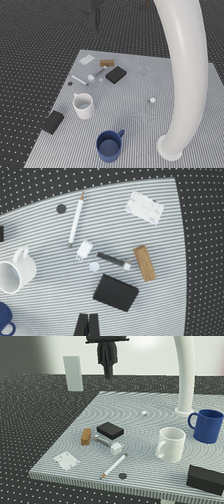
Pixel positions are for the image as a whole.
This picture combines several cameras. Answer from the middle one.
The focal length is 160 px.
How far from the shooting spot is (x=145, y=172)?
1.01 m

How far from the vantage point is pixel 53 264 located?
38.1cm

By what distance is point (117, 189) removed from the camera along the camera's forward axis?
35.7 cm

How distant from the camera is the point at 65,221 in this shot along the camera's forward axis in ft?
1.20

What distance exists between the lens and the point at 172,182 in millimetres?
357

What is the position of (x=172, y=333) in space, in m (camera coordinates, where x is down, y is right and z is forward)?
(0.259, 0.197, 0.438)

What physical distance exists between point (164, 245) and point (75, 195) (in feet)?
0.82

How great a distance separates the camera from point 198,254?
3.715 ft

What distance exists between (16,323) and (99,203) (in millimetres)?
448

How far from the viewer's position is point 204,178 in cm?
102.5

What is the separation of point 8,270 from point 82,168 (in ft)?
2.94

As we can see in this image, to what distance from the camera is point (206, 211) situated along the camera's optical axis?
42.26 inches

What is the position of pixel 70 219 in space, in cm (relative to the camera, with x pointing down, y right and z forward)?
(-7.7, -9.9, 36.4)

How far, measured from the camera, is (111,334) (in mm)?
427

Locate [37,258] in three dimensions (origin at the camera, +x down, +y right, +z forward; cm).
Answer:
(1.5, -19.2, 37.7)
